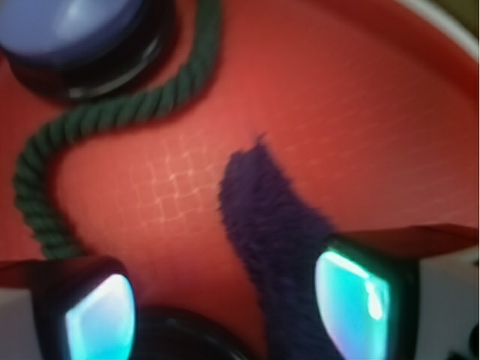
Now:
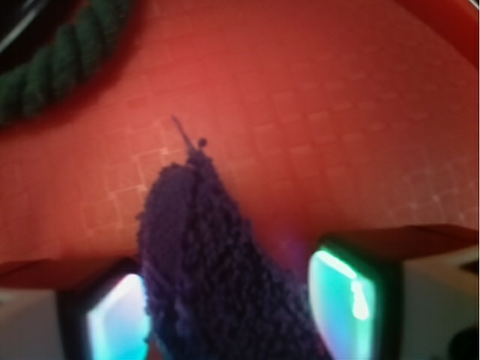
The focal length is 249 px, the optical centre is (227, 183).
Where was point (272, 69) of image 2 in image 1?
[309, 88]
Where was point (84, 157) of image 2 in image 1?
[192, 144]
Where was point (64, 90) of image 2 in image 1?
[183, 102]
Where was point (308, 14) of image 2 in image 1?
[331, 52]
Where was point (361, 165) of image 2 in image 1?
[367, 148]
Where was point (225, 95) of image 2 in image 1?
[279, 105]
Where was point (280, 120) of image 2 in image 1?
[314, 121]
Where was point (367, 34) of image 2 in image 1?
[370, 63]
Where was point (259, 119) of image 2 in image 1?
[301, 120]
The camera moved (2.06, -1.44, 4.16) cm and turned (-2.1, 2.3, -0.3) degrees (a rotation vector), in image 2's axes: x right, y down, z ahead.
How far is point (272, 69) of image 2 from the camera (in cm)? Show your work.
Same point in image 1: (309, 88)
Lens distortion: small
Without the rotation = (309, 88) rotated by (2.1, -2.3, 0.3) degrees = (300, 79)
Shift in x = 300 - 272 = 28 px
Pixels from centre = 300 - 227 = 73 px
Depth = (focal length * move right - pixels from centre * move ahead) / shift = (249 * 2.06 - 73 * 4.16) / 28 = (512.94 - 303.68) / 28 = 209.26 / 28 = 7.5 cm
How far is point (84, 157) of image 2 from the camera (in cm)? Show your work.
Same point in image 1: (192, 144)
Lens distortion: small
Without the rotation = (192, 144) rotated by (2.1, -2.3, 0.3) degrees = (182, 134)
Shift in x = 182 - 84 = 98 px
Pixels from centre = 182 - 227 = -45 px
Depth = (focal length * move right - pixels from centre * move ahead) / shift = (249 * 2.06 - (-45) * 4.16) / 98 = (512.94 - (-187.2)) / 98 = 700.14 / 98 = 7.1 cm
